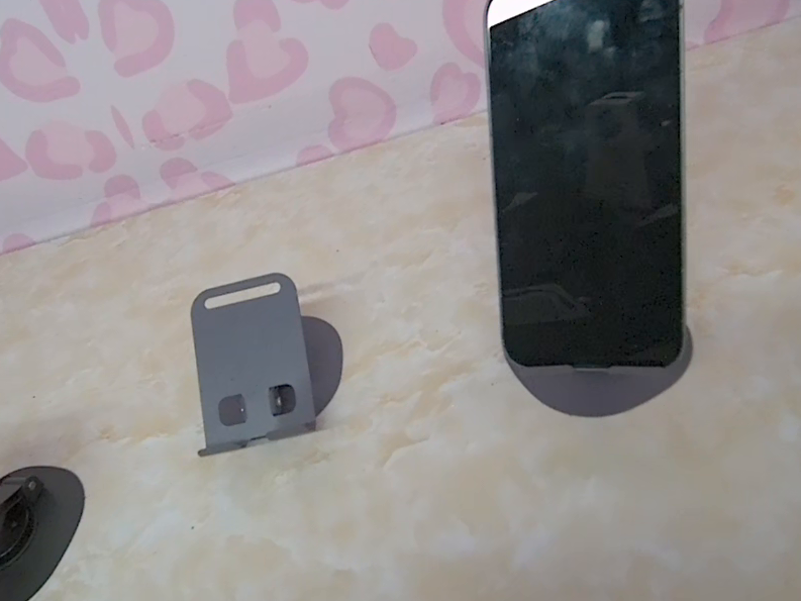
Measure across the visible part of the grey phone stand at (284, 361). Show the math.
Real size ≈ 8.1 cm
Endpoints: (197, 367), (343, 358)
Size in pixels = √((343 − 197)² + (367 − 358)²) = 146 px
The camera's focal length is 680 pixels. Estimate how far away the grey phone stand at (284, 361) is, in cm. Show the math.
Distance = focal length × real size ÷ size in pixels = 680 × 8.1 ÷ 146 = 37.7 cm
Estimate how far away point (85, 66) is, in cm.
53.1
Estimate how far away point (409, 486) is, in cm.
31.0
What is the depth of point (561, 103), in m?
0.264
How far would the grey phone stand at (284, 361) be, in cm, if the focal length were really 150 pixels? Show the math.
Distance = focal length × real size ÷ size in pixels = 150 × 8.1 ÷ 146 = 8.3 cm
